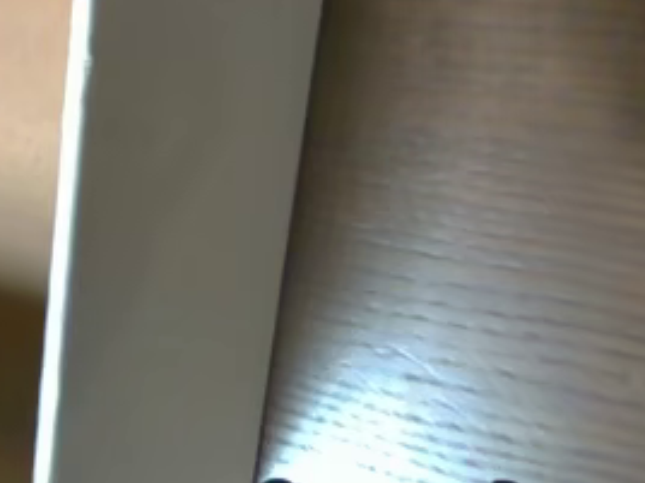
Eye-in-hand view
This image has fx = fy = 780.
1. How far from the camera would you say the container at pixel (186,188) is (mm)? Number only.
142
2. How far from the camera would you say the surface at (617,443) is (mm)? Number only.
190
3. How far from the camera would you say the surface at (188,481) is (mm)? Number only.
171
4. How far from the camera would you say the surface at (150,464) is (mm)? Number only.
148
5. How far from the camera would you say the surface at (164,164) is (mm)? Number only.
132
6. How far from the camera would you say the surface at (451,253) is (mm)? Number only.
195
